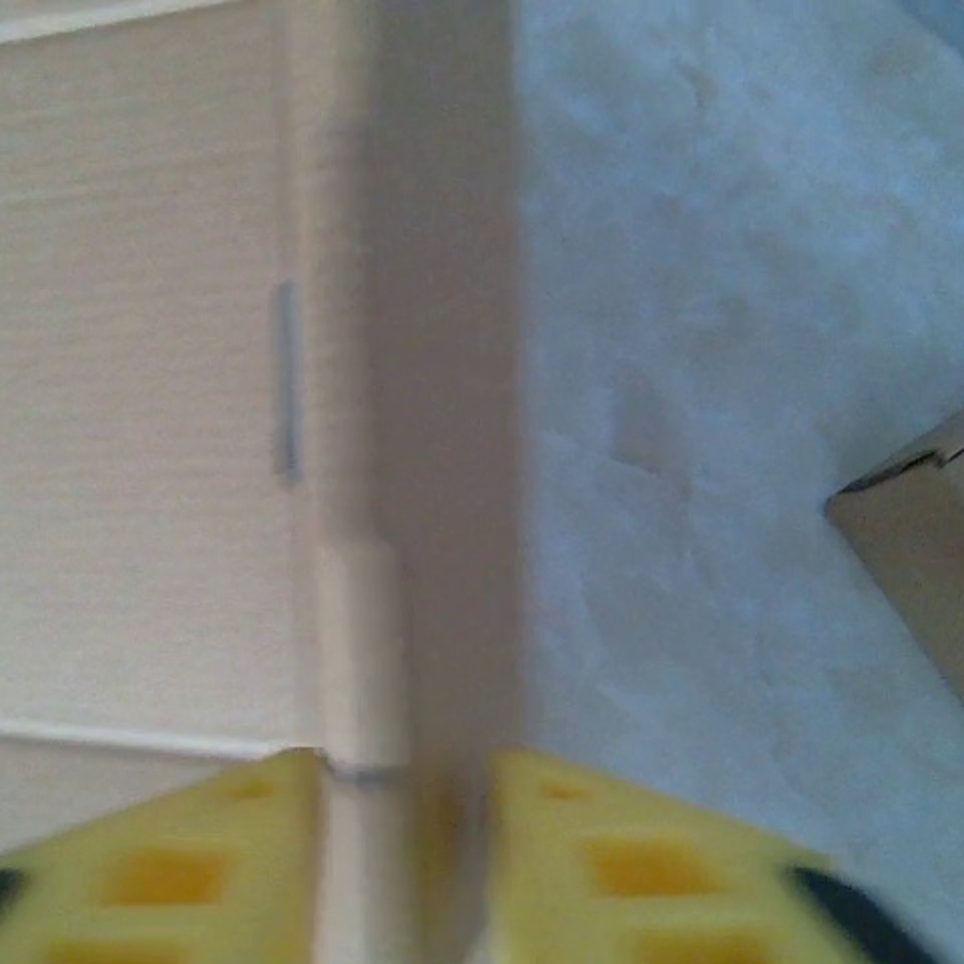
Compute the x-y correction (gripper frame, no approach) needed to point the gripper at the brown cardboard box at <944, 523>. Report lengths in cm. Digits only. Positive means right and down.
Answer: (16.8, 4.2)
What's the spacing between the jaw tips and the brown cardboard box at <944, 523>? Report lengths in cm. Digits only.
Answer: 22.5
